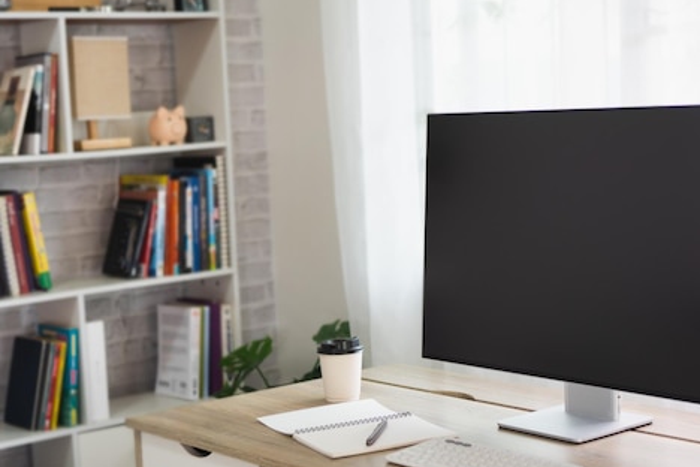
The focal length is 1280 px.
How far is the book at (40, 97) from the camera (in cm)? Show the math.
Opposite edges: (40, 52), (40, 152)
Actual size across the view ≈ 24.6 cm
Size in pixels = 152 - 52 = 100 px
Depth = focal length × actual size / size in pixels = 1280 × 24.6 / 100 = 314.9 cm
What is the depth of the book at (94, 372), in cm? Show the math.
Opposite edges: (91, 320), (96, 422)
Actual size across the view ≈ 25.7 cm
Size in pixels = √((96 - 91)² + (422 - 320)²) = 102 px
Depth = focal length × actual size / size in pixels = 1280 × 25.7 / 102 = 322.5 cm
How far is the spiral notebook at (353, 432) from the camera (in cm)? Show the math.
Opposite edges: (258, 419), (452, 434)
Actual size across the view ≈ 33.4 cm
Size in pixels = √((452 - 258)² + (434 - 419)²) = 195 px
Depth = focal length × actual size / size in pixels = 1280 × 33.4 / 195 = 219.2 cm
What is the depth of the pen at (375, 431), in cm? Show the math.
Opposite edges: (387, 418), (366, 446)
Actual size across the view ≈ 5.8 cm
Size in pixels = √((387 - 366)² + (446 - 418)²) = 35 px
Depth = focal length × actual size / size in pixels = 1280 × 5.8 / 35 = 212.1 cm
